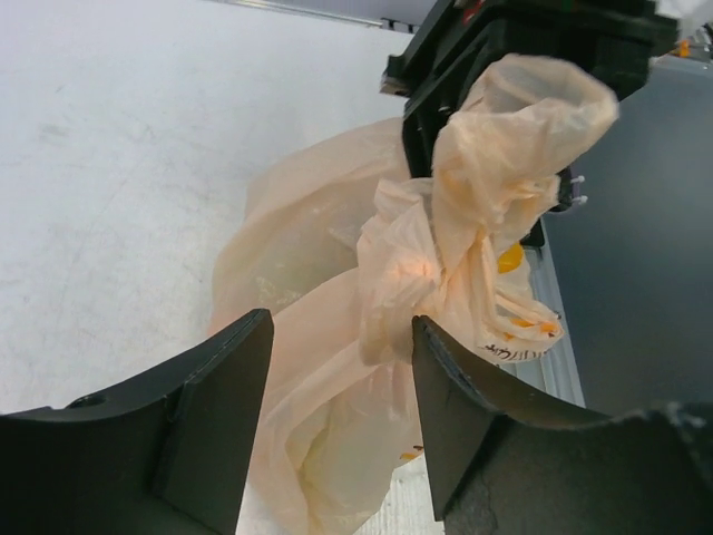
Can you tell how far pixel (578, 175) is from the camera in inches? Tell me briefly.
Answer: Roughly 22.5 inches from the viewpoint.
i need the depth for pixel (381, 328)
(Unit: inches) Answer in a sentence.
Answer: The camera is 6.0 inches from pixel (381, 328).
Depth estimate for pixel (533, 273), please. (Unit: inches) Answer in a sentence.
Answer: I'd estimate 19.4 inches.
